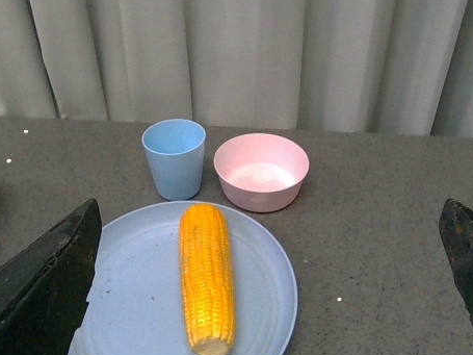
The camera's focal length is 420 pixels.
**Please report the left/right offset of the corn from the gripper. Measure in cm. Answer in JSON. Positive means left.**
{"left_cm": 3.0}

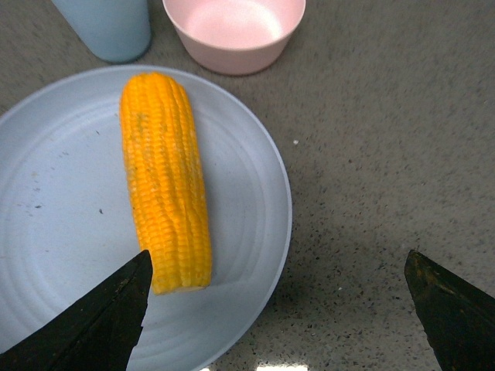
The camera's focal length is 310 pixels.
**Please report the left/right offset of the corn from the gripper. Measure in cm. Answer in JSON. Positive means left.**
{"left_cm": 5.8}

